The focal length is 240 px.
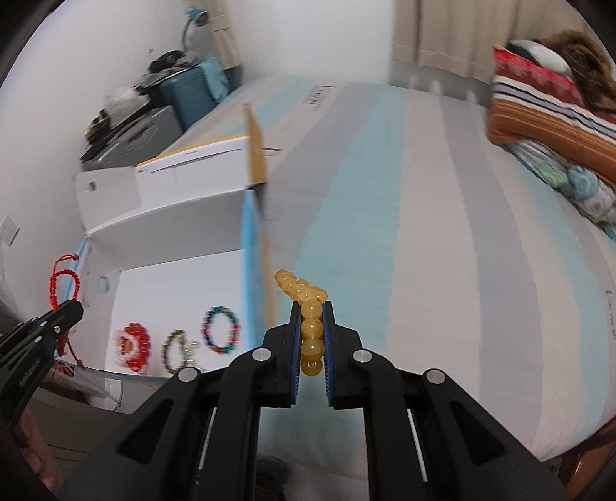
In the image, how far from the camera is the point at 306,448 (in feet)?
0.703

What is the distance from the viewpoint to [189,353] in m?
0.284

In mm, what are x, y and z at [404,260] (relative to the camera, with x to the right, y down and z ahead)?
(142, 12, 357)

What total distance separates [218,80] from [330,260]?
117.2 cm

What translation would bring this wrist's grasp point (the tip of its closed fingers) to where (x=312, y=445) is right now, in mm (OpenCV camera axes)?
(-4, 194, 87)

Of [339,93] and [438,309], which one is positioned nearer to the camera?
[438,309]

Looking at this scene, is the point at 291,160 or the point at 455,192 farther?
the point at 291,160

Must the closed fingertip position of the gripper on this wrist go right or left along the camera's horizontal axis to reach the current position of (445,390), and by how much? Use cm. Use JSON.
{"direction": "right", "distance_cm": 3.8}

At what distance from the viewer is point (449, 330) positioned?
0.282 m

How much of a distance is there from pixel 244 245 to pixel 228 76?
4.243 ft

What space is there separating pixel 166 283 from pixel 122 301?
4.46 inches

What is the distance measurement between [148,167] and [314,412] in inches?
24.36

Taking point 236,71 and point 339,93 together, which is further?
point 236,71

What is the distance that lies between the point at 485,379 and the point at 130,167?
0.819 m

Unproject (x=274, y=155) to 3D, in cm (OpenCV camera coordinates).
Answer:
(-10.6, -25.9, 59.2)

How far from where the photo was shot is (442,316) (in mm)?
295

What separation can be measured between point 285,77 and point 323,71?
19.8cm

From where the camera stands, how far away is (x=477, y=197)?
45.8 cm

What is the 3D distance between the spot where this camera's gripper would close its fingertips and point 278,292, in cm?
21.8

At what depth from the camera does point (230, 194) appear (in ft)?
0.985

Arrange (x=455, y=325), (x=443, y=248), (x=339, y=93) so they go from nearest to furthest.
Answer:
(x=455, y=325)
(x=443, y=248)
(x=339, y=93)

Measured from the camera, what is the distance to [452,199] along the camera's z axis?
1.479ft

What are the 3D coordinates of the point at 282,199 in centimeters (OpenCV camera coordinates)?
(-6.4, -10.7, 46.5)

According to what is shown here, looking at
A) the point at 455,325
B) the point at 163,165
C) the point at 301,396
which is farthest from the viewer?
the point at 163,165

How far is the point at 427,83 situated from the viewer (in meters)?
0.853

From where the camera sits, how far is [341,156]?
0.566m

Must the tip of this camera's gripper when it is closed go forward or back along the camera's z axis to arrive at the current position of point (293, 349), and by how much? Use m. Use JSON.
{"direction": "back", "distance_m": 0.046}
